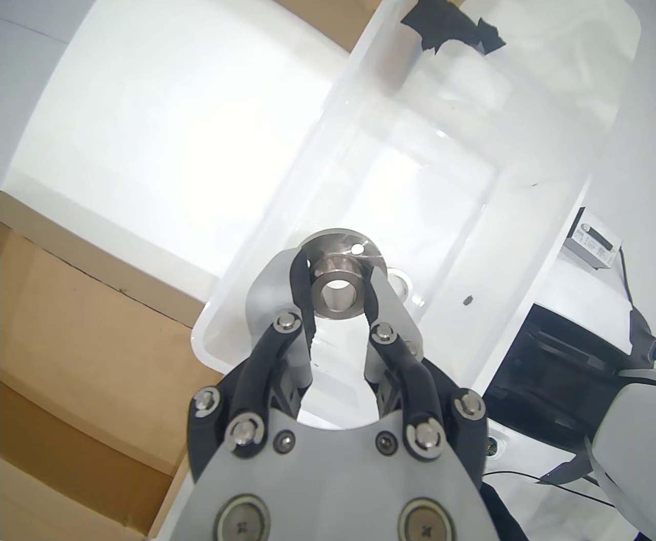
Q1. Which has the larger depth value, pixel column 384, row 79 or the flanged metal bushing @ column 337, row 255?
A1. The more distant is pixel column 384, row 79.

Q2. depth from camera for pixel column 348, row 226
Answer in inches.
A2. I'd estimate 10.4in.

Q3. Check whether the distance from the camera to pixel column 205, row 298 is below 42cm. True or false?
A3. True.

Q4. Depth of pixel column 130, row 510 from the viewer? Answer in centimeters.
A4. Around 21.7cm.

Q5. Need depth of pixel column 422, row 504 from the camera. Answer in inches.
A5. Looks like 1.9in.

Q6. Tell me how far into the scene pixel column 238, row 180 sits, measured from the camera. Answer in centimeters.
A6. Close to 25.3cm.

